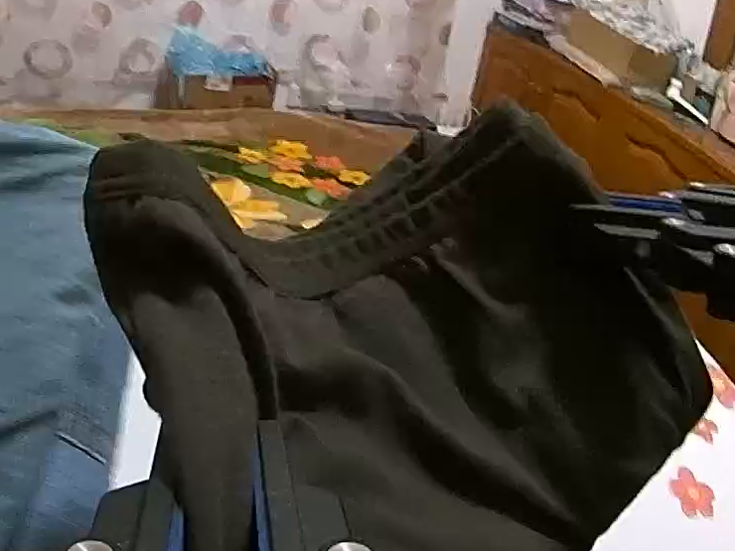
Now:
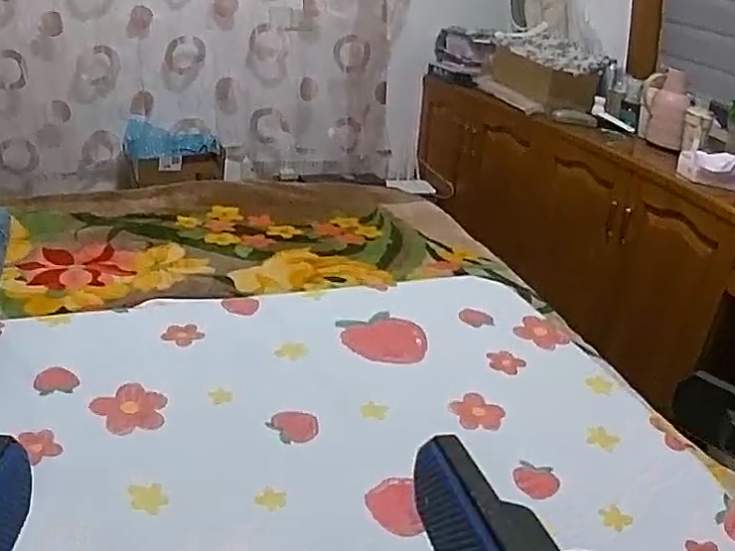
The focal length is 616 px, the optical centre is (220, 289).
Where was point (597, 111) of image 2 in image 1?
[672, 94]
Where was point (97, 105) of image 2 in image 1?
[141, 12]
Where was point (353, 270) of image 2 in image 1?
hidden
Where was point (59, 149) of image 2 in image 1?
[94, 55]
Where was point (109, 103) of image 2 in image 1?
[154, 11]
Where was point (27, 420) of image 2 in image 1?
hidden
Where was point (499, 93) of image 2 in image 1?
[573, 57]
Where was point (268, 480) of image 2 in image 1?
out of view
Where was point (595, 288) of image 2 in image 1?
hidden
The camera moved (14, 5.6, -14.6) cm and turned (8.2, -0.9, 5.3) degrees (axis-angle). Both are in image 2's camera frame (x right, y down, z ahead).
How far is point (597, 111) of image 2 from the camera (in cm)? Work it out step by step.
In image 1: (672, 94)
Lens distortion: too large to triangulate
Estimated depth ≈ 161.9 cm
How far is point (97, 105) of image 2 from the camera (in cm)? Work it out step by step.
In image 1: (141, 12)
Lens distortion: too large to triangulate
Estimated depth ≈ 208.2 cm
